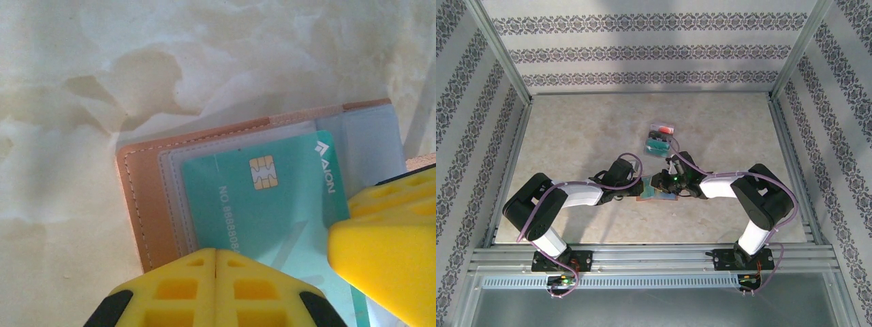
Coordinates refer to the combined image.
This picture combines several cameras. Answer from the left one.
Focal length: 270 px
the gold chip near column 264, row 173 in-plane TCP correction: Right by 1.6 cm; up by 3.1 cm
